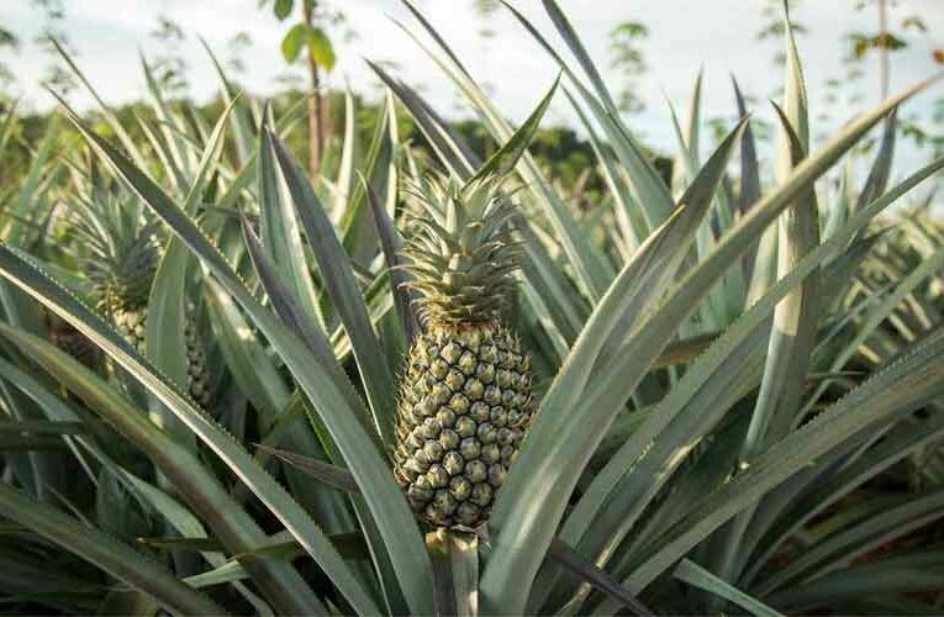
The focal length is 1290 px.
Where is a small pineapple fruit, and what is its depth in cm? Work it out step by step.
Pixel: (460, 354)
Edge pixels: (458, 525), (465, 186)
Apparent span = √((465 − 458)² + (525 − 186)²) = 339 px
Actual span ≈ 26.9 cm
Depth = focal length × actual span ÷ apparent span = 1290 × 26.9 ÷ 339 = 102.4 cm
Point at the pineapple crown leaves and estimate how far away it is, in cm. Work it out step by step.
Pixel: (460, 248)
Edge pixels: (453, 177), (467, 322)
Apparent span = √((467 − 453)² + (322 − 177)²) = 146 px
Actual span ≈ 11.6 cm
Depth = focal length × actual span ÷ apparent span = 1290 × 11.6 ÷ 146 = 102.5 cm
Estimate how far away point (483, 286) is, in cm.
100.5
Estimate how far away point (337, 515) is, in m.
1.18
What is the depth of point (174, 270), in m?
1.20
